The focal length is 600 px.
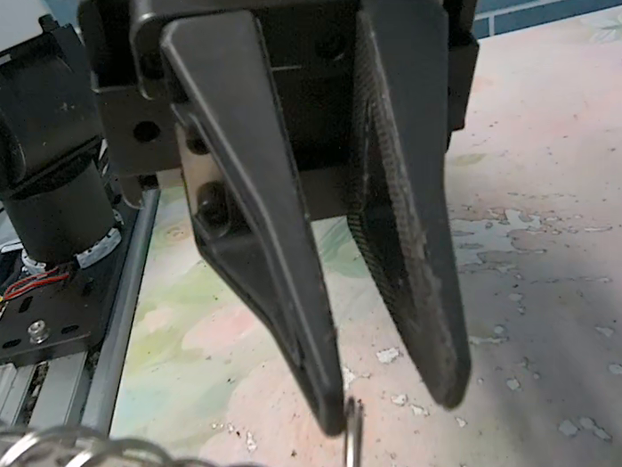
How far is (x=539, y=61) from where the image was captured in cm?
57.7

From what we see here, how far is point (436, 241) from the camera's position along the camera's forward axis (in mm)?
123

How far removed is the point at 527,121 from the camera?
489mm

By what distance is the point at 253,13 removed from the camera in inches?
4.67

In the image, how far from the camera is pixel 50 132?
1.170 feet

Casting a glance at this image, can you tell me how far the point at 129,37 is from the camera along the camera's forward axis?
130 millimetres

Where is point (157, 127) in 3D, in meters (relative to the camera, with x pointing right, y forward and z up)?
(-0.035, 0.142, 0.024)

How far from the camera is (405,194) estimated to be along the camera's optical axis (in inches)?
4.87

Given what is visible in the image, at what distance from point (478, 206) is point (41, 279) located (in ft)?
0.978

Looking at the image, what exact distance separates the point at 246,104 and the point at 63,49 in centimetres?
29.3

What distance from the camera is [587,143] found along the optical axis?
44.3 centimetres

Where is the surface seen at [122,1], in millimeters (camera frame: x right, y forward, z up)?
(-40, 128, 47)

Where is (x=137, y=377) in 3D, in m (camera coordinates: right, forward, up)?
(-0.094, 0.350, -0.072)

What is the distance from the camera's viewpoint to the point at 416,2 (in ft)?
0.408
